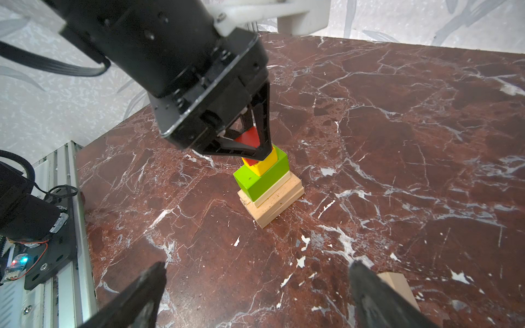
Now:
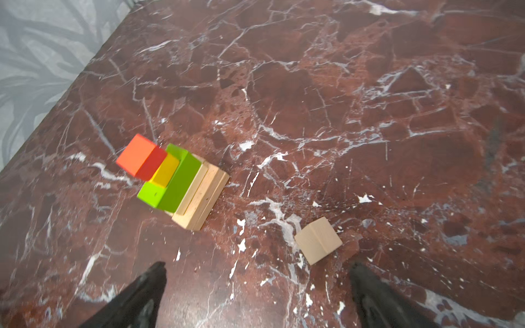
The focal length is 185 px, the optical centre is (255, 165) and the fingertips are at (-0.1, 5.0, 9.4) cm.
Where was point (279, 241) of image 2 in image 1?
[342, 276]
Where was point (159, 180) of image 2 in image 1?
[259, 168]
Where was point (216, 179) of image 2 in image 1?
[294, 190]
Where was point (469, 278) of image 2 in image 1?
out of view
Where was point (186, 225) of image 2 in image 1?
[257, 217]
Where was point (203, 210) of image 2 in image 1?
[273, 212]
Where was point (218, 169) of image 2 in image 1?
[299, 181]
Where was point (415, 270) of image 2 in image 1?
out of view
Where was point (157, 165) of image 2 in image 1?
[265, 154]
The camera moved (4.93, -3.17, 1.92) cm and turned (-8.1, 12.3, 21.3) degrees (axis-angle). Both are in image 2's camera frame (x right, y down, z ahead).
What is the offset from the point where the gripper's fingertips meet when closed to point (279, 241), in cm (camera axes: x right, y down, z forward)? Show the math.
Same point in image 1: (342, 276)
Lens distortion: small
Corrected for the turn = (342, 276) rotated by (8.1, -12.3, -21.3) degrees = (319, 210)
Parallax in x = 319 - 279 = 40 px
Pixels from centre = 319 - 255 = 64 px
Depth = (focal length · move right - pixels from centre · move ahead) / parallax = (185 · 4.93 - 64 · 1.92) / 40 = (912.05 - 122.88) / 40 = 789.17 / 40 = 19.7 cm
Right of the camera ≈ 2.6 cm
Down from the camera ≈ 7.6 cm
Offset = (right, down, depth) - fingertips = (2.6, 7.6, 19.7) - (-0.1, 5.0, 9.4) = (2.7, 2.6, 10.3) cm
Would the fingertips close on that exact spot? no
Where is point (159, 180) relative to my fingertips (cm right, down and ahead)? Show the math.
Same point in image 1: (259, 168)
Lens distortion: small
Corrected for the turn = (259, 168) rotated by (8.1, -12.3, -21.3) degrees = (215, 148)
Parallax in x = 215 - 159 = 56 px
Pixels from centre = 215 - 255 = -40 px
Depth = (focal length · move right - pixels from centre · move ahead) / parallax = (185 · 4.93 - (-40) · 1.92) / 56 = (912.05 - (-76.8)) / 56 = 988.85 / 56 = 17.7 cm
Right of the camera = (x - centre x) · depth / focal length = (159 - 255) · 17.7 / 185 = -9.2 cm
Down from the camera = (y - centre y) · depth / focal length = (180 - 165) · 17.7 / 185 = 1.4 cm
Offset = (right, down, depth) - fingertips = (-9.2, 1.4, 17.7) - (-0.1, 5.0, 9.4) = (-9.1, -3.6, 8.3) cm
Would the fingertips close on that exact spot? no
